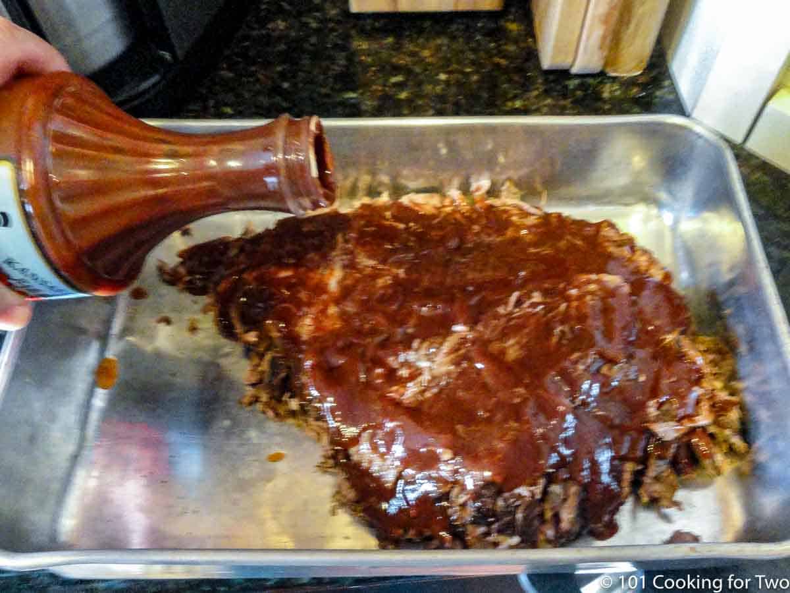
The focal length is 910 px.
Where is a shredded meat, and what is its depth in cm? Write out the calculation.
Location: (476, 365)
Edge pixels: (164, 278), (745, 444)
Span in the image = sqrt((745 - 164)^2 + (444 - 278)^2) = 604 px
True span: about 27.8 cm
Depth = focal length * true span / span in the image = 910 * 27.8 / 604 = 41.9 cm
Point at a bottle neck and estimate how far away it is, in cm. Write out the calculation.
Location: (154, 182)
Edge pixels: (28, 196), (332, 163)
Span in the image = sqrt((332 - 28)^2 + (196 - 163)^2) = 306 px
True span: about 12.3 cm
Depth = focal length * true span / span in the image = 910 * 12.3 / 306 = 36.6 cm
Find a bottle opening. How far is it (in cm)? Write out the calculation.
Location: (324, 165)
Edge pixels: (317, 122), (330, 203)
Span in the image = sqrt((330 - 317)^2 + (203 - 122)^2) = 82 px
True span: about 3.6 cm
Depth = focal length * true span / span in the image = 910 * 3.6 / 82 = 40.0 cm
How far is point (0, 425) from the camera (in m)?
0.410
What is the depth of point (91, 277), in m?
0.374
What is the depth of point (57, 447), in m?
0.442
